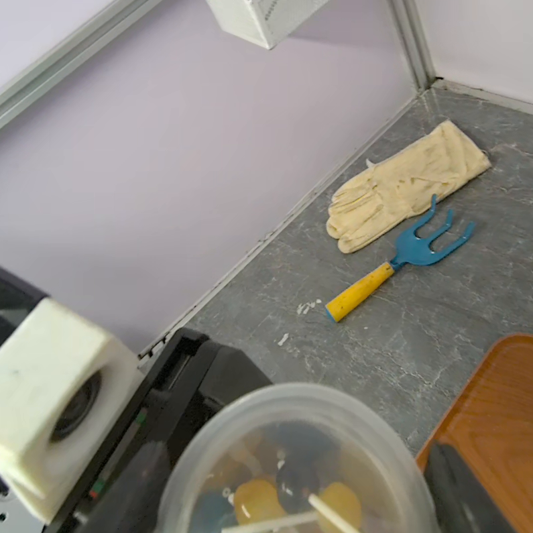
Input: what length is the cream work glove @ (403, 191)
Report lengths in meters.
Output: 0.247 meters
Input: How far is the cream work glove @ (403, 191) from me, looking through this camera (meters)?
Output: 0.670 meters
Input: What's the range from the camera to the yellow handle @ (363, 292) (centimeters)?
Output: 58.8 centimeters
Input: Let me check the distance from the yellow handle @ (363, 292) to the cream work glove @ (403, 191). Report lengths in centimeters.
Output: 16.8 centimeters
